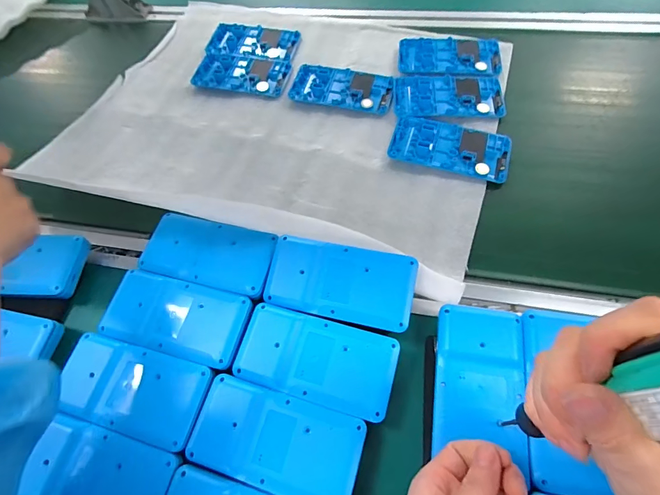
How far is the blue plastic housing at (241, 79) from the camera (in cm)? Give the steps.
Endpoints: (196, 69), (287, 81)
Actual span ≈ 13.2 cm
Apparent span = √((287 − 196)² + (81 − 69)²) = 92 px
Focal length ≈ 370 px
Distance from the camera = focal length × actual span ÷ apparent span = 370 × 13.2 ÷ 92 = 53.1 cm
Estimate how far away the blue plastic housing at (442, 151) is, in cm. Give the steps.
Endpoints: (392, 134), (509, 162)
Actual span ≈ 14.3 cm
Apparent span = √((509 − 392)² + (162 − 134)²) = 120 px
Distance from the camera = focal length × actual span ÷ apparent span = 370 × 14.3 ÷ 120 = 44.1 cm
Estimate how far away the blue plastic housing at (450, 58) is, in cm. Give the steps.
Endpoints: (398, 55), (500, 56)
Actual span ≈ 14.1 cm
Apparent span = √((500 − 398)² + (56 − 55)²) = 102 px
Distance from the camera = focal length × actual span ÷ apparent span = 370 × 14.1 ÷ 102 = 51.1 cm
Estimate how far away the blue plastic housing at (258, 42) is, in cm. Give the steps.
Endpoints: (210, 37), (298, 46)
Actual span ≈ 13.4 cm
Apparent span = √((298 − 210)² + (46 − 37)²) = 88 px
Distance from the camera = focal length × actual span ÷ apparent span = 370 × 13.4 ÷ 88 = 56.3 cm
